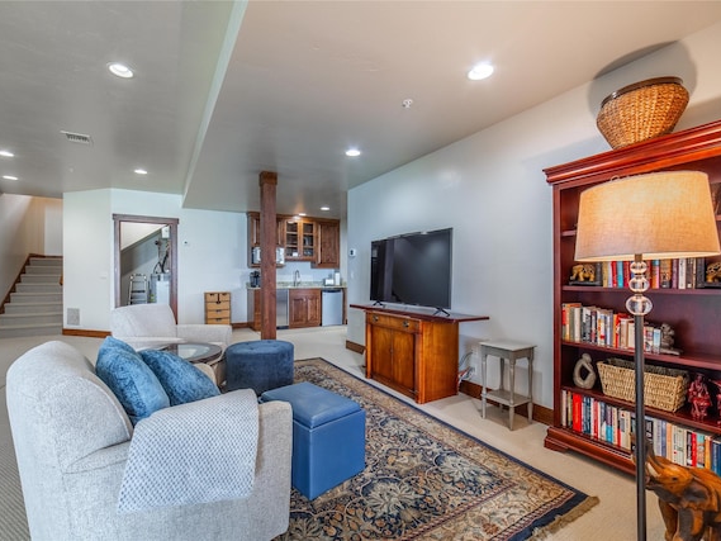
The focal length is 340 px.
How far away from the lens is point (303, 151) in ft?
11.5

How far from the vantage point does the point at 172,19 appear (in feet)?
6.44

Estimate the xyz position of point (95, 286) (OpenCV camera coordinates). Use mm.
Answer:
(-4738, 292, 5980)

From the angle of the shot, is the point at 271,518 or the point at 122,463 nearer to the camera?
the point at 122,463

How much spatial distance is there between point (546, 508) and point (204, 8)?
3199mm

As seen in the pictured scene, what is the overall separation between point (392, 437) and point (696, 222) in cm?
202

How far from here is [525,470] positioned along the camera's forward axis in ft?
6.68

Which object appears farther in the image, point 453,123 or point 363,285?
point 363,285

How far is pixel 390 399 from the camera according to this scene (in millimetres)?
3140

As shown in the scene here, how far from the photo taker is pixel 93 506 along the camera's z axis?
1047 mm

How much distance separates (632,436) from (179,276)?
6.80 metres

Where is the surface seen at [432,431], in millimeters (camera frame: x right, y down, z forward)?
(522, 1172, 2521)

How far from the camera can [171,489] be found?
3.59 feet

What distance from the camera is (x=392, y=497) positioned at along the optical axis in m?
1.78

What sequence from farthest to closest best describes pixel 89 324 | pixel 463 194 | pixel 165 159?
pixel 89 324 > pixel 165 159 > pixel 463 194

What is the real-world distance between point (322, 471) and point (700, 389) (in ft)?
6.57

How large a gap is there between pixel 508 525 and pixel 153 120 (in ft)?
13.5

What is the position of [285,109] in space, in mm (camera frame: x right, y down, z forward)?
(-584, -1249, 2644)

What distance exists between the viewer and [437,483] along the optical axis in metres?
1.90

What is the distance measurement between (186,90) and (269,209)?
1646mm

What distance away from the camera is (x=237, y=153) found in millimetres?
3587

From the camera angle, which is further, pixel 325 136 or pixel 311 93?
pixel 325 136

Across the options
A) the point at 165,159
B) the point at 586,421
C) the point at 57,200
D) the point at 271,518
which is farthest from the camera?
the point at 57,200
